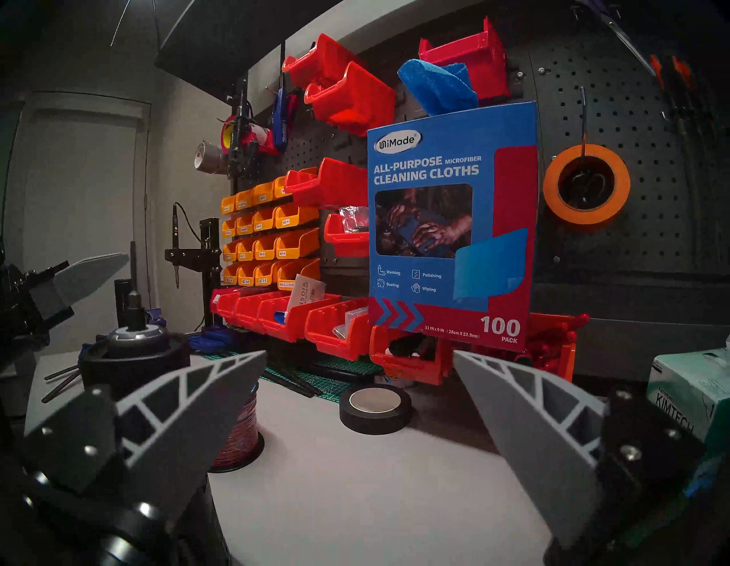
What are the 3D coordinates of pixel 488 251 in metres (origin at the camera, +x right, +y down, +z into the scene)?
(0.124, -0.028, 0.262)

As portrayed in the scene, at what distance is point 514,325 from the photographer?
0.259 metres

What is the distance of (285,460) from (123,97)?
2.829 meters

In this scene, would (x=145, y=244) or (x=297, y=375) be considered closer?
(x=297, y=375)

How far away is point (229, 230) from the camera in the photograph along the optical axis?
33.38 inches

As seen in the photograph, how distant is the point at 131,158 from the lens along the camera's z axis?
73.59 inches

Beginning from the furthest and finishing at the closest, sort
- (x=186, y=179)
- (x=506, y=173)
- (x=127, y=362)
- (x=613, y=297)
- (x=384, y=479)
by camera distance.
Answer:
(x=186, y=179)
(x=613, y=297)
(x=384, y=479)
(x=506, y=173)
(x=127, y=362)

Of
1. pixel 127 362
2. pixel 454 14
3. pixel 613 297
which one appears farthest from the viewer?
pixel 454 14

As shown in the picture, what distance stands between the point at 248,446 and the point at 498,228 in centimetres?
37.4

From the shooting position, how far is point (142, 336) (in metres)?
0.132

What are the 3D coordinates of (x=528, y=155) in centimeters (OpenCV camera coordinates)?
(15.1, -11.2, 23.0)

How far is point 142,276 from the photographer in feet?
6.481

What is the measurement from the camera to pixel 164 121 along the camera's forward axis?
1.778 metres

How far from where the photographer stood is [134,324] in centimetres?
13.8

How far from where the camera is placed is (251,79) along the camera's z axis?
1.031 meters

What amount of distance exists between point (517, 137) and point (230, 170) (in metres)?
0.686

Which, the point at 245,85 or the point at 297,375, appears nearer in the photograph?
the point at 297,375

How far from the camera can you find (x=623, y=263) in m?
0.333

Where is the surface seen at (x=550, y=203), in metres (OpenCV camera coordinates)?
(0.257, -0.104, 0.348)

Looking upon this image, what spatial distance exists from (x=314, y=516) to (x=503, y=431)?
25.8 cm

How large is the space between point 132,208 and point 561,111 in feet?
8.545

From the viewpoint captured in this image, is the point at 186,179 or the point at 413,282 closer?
the point at 413,282

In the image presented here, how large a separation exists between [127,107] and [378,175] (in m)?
2.680
